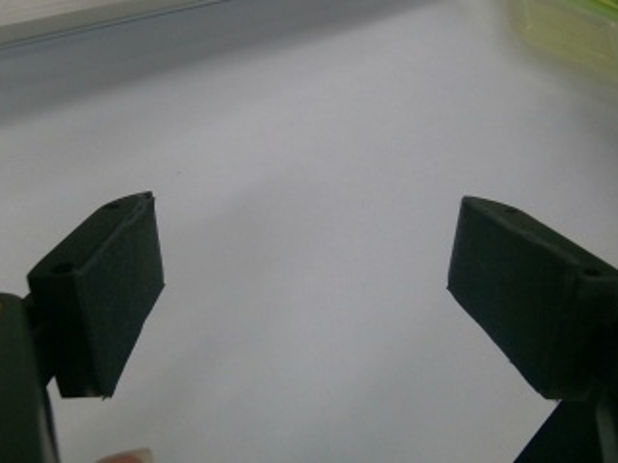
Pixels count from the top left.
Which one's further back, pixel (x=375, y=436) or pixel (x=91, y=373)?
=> pixel (x=375, y=436)
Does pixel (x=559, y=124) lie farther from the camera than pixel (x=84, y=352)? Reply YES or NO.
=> YES
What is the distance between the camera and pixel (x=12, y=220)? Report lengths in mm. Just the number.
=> 168
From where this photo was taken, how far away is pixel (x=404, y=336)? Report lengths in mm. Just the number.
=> 212
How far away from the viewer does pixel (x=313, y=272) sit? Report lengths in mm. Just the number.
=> 209
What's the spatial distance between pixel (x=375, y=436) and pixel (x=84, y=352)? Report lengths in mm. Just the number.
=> 149
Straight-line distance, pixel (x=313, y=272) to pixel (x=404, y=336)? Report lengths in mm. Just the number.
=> 55
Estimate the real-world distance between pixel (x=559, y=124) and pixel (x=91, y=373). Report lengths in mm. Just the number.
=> 368
